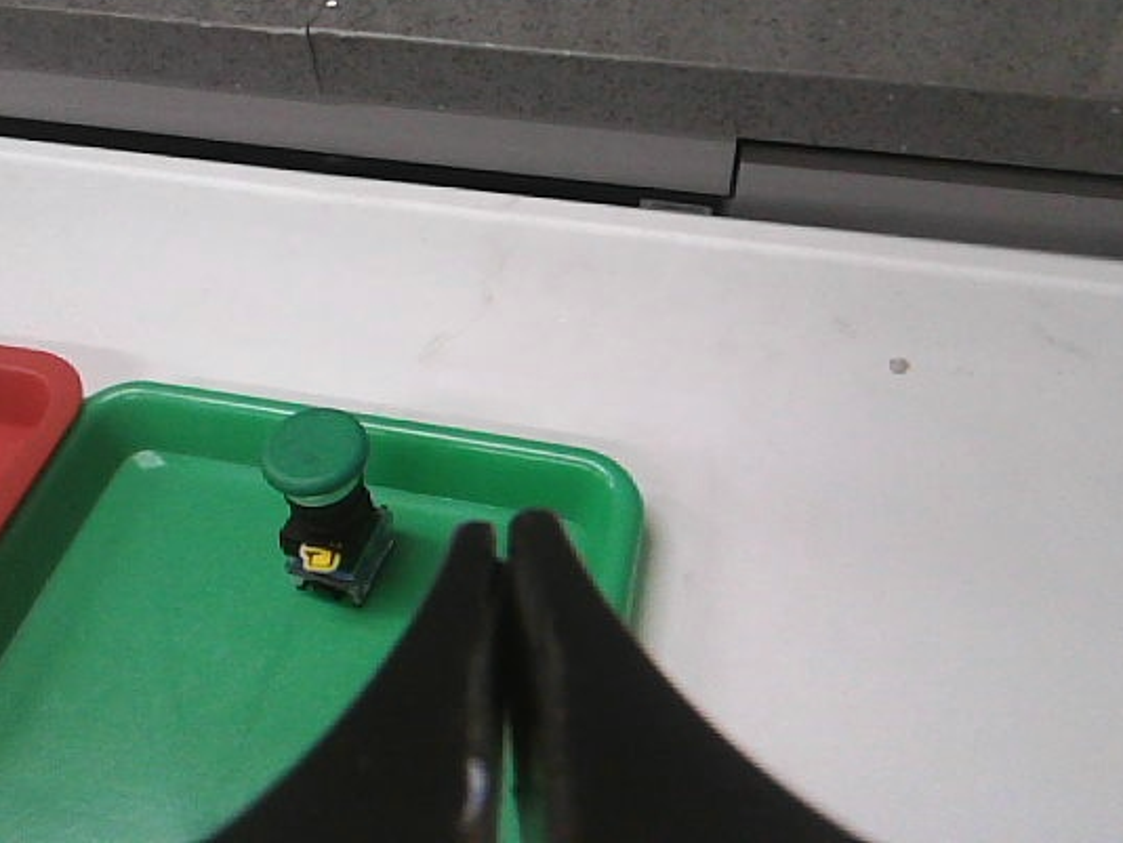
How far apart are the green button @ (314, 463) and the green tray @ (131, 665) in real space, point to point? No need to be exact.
Around 12 centimeters
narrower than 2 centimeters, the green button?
No
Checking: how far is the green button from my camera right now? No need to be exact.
Around 36 centimeters
